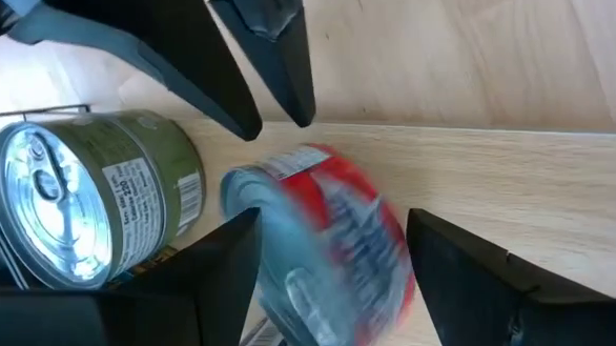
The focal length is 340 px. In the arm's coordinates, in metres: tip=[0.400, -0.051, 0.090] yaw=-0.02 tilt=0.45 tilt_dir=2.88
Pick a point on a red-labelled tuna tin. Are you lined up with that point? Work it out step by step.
Red-labelled tuna tin: pixel (335, 279)
Where the gripper would land: (347, 212)
Error right in the picture ≈ 0.001 m
Error up in the picture ≈ -0.017 m
Picture right, in the arm's axes = (cos(yaw), sin(yaw)) = (cos(-0.02), sin(-0.02)) = (1.000, -0.020)
Picture up, in the arm's axes = (-sin(yaw), cos(yaw)) = (0.020, 1.000)
Move = error right × picture right + error up × picture up = 0.001 × (1.000, -0.020) + (-0.017) × (0.020, 1.000) = (0.001, -0.017) m
Target = tip + move = (0.400, -0.051) + (0.001, -0.017) = (0.401, -0.068) m
Length of the move = √(0.001² + (-0.017)²) = 0.017 m
Lined up (within 0.02 m)? 0.017 < 0.02, so yes
